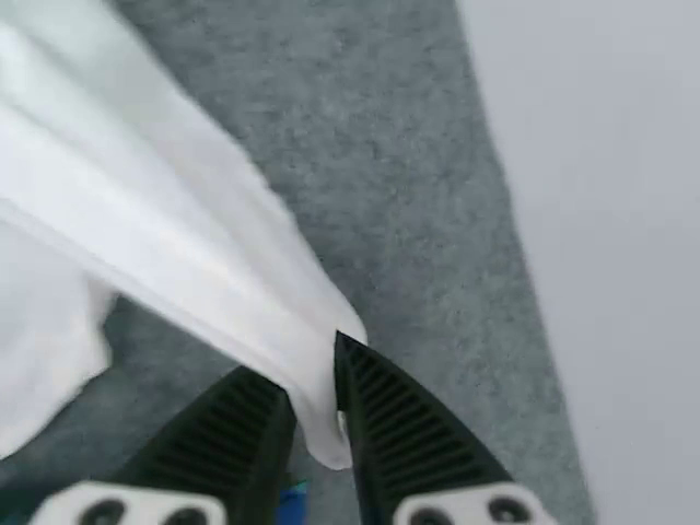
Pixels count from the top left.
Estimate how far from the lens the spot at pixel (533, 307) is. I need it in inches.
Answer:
Roughly 15.3 in.
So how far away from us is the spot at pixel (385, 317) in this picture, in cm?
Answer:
Roughly 31.4 cm.
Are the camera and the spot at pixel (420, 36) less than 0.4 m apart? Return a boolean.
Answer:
True
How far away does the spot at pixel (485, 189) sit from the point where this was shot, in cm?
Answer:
Roughly 34.5 cm.
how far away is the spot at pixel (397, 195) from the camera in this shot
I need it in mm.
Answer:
Roughly 307 mm.
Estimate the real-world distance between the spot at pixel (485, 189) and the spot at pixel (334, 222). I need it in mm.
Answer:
Roughly 121 mm.
